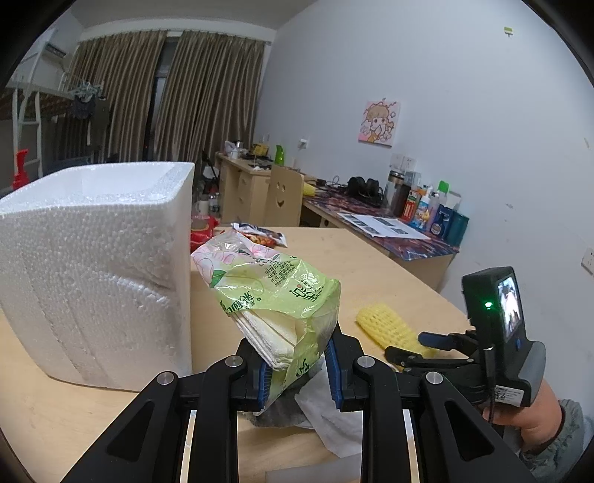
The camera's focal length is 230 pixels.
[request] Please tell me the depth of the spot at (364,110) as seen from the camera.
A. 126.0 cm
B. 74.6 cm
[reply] A.
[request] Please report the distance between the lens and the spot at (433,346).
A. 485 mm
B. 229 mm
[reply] B.
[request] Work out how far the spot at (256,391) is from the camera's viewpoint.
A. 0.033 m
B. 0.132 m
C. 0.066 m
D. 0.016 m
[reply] C.
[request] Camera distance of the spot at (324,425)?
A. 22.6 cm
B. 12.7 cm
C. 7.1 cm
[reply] B.
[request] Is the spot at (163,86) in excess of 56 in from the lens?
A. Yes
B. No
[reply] A.
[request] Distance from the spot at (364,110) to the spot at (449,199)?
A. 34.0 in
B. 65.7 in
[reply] A.
